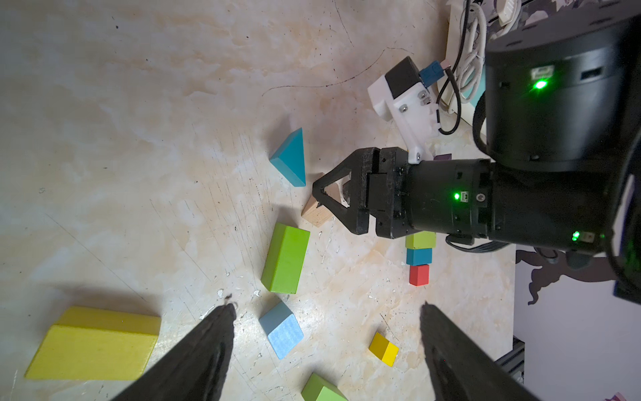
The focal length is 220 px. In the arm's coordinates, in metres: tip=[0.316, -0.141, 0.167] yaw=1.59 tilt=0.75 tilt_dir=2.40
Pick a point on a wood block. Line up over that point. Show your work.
Wood block: pixel (290, 238)
Where the gripper would land: (240, 252)
Gap right in the image ≈ 0.041 m
Gap up in the image ≈ 0.013 m
Image right, in the arm's axes = (cos(yaw), sin(yaw)) = (cos(1.59), sin(1.59)) = (-0.019, 1.000)
Image up, in the arm's axes = (-sin(yaw), cos(yaw)) = (-1.000, -0.019)
Move = gap right × image right + gap up × image up = 0.041 × (-0.019, 1.000) + 0.013 × (-1.000, -0.019) = (-0.014, 0.041) m
New position = tip + move = (0.316, -0.141) + (-0.014, 0.041) = (0.302, -0.100) m
Distance to move = √((-0.014)² + 0.041²) = 0.043 m
Lined up before the move (within 0.02 m)? 0.043 ≥ 0.02, so no
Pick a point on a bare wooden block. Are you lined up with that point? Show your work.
Bare wooden block: pixel (314, 213)
Where the gripper would land: (240, 252)
Gap right in the image ≈ 0.085 m
Gap up in the image ≈ 0.034 m
Image right, in the arm's axes = (cos(yaw), sin(yaw)) = (cos(1.59), sin(1.59)) = (-0.019, 1.000)
Image up, in the arm's axes = (-sin(yaw), cos(yaw)) = (-1.000, -0.019)
Move = gap right × image right + gap up × image up = 0.085 × (-0.019, 1.000) + 0.034 × (-1.000, -0.019) = (-0.036, 0.084) m
New position = tip + move = (0.316, -0.141) + (-0.036, 0.084) = (0.280, -0.057) m
Distance to move = √((-0.036)² + 0.084²) = 0.091 m
Lined up (within 0.02 m)? 0.091 ≥ 0.02, so no
